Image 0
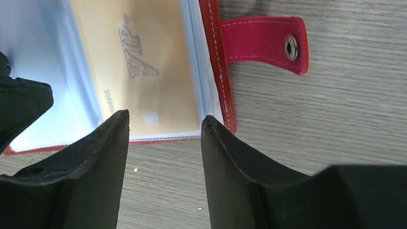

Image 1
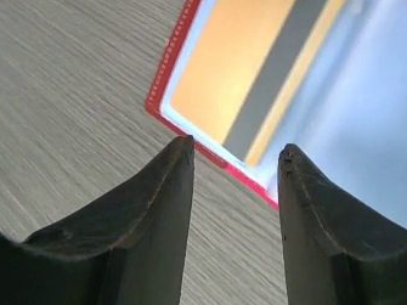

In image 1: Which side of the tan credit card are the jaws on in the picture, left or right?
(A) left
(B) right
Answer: A
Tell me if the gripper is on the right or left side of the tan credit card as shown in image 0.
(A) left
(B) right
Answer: B
